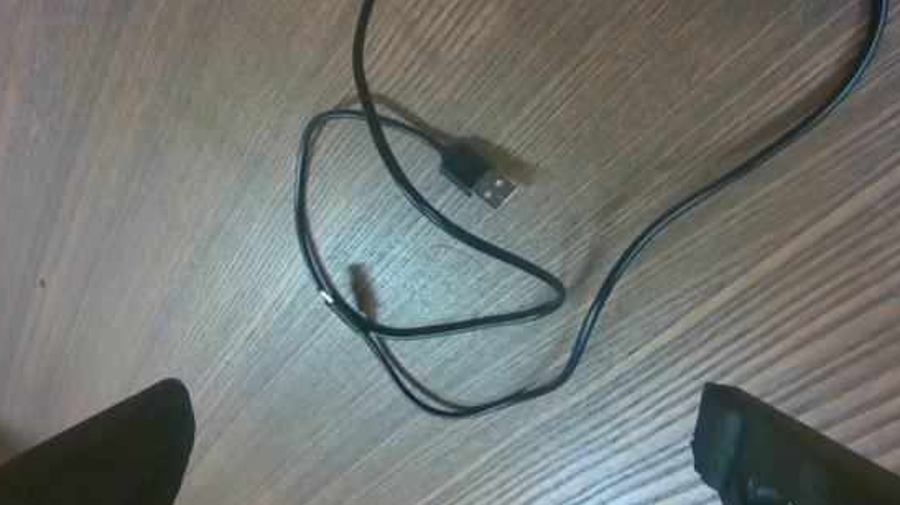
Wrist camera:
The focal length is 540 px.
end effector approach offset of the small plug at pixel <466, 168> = 0.114 metres
